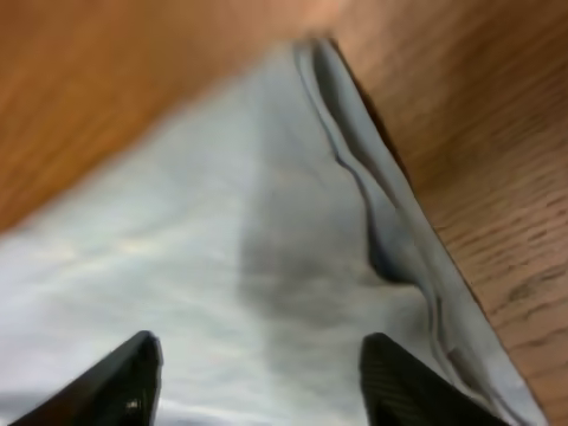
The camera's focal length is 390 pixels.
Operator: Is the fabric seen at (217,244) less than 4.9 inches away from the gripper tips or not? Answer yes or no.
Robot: yes
